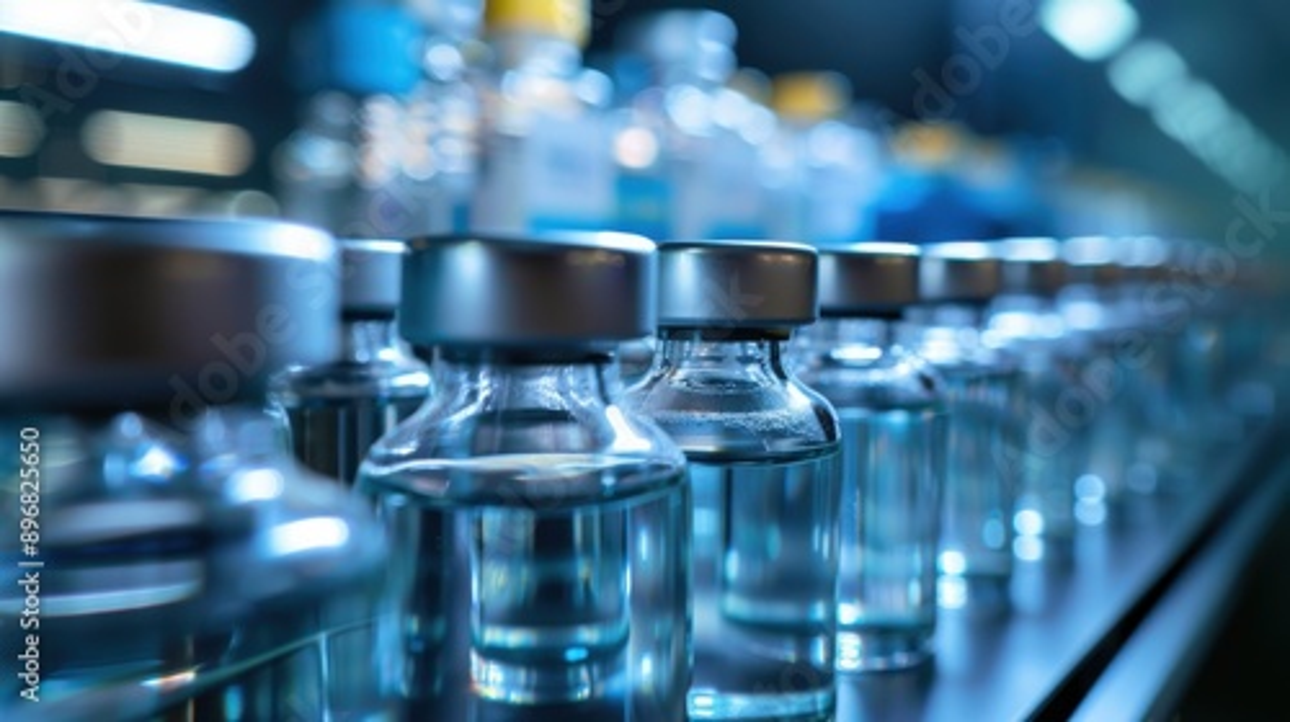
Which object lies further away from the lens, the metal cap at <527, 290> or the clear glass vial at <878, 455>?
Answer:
The clear glass vial
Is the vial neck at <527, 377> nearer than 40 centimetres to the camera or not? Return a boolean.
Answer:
True
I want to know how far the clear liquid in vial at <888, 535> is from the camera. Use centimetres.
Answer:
21.6 centimetres
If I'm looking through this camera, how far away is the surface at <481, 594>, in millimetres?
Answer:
171 millimetres
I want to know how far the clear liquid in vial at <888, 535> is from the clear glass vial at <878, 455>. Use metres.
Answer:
0.010 metres
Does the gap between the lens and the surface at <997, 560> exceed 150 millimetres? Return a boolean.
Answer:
True
